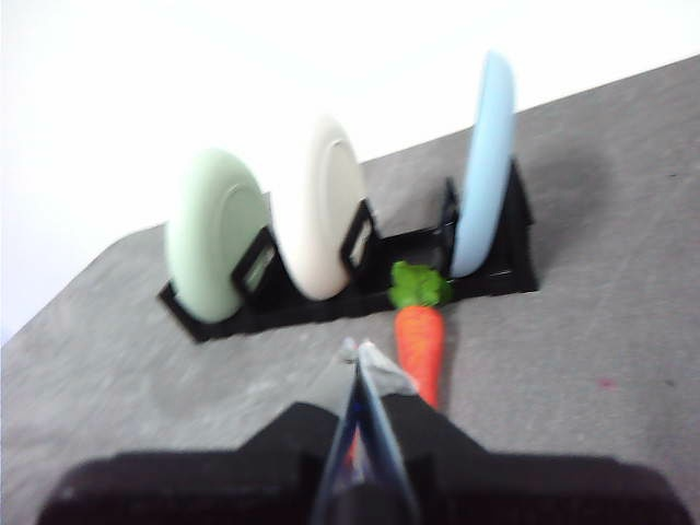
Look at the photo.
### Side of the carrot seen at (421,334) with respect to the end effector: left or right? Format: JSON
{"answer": "right"}

